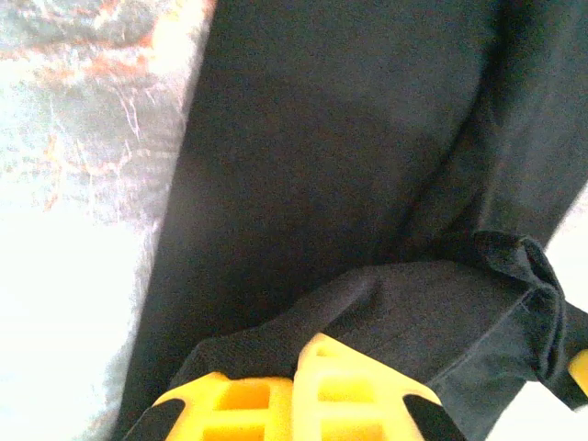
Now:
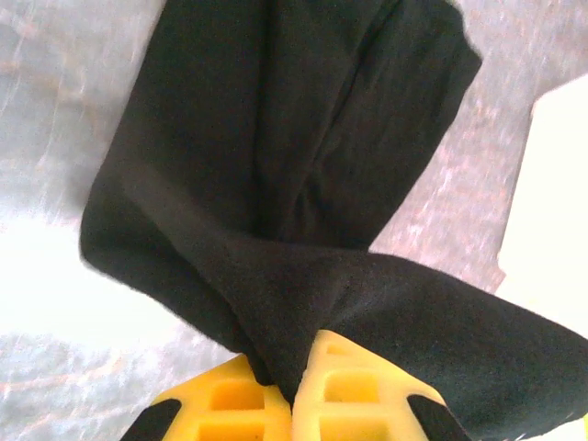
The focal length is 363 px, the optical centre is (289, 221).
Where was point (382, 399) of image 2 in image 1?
on the gripper
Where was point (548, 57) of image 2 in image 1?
out of view
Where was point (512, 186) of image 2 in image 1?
out of view
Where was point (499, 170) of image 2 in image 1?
out of view
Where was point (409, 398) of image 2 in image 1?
on the gripper
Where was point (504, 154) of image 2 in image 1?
out of view
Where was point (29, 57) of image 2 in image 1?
out of view
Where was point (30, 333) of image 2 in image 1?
out of view
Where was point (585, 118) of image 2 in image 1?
out of view
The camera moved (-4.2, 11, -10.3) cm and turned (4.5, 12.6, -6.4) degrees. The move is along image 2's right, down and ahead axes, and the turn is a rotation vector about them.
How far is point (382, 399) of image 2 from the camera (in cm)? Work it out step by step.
Same point in image 1: it moves with the camera, so can't triangulate
Depth by eye ≈ 6.3 cm
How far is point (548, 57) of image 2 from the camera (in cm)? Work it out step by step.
Same point in image 1: out of view, so can't triangulate
Depth by eye ≈ 42.4 cm
